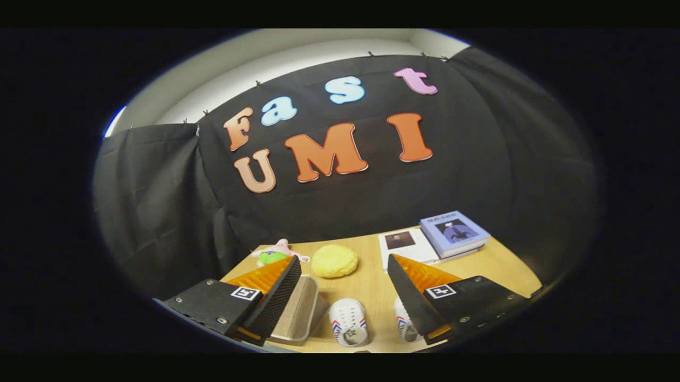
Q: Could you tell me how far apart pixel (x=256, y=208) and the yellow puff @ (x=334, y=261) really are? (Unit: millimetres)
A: Roughly 813 mm in a straight line.
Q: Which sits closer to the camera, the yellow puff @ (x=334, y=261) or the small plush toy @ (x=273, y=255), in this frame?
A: The yellow puff sits closer.
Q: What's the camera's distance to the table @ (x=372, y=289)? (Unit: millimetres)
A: Somewhere near 465 mm.
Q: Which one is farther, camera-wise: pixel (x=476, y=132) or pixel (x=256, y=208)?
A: Pixel (x=256, y=208) is deeper.
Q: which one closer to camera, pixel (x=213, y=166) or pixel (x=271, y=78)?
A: I'd say pixel (x=271, y=78).
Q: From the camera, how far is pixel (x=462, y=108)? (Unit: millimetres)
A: About 702 mm from the camera.
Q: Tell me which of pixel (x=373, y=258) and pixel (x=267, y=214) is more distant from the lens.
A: Pixel (x=267, y=214).
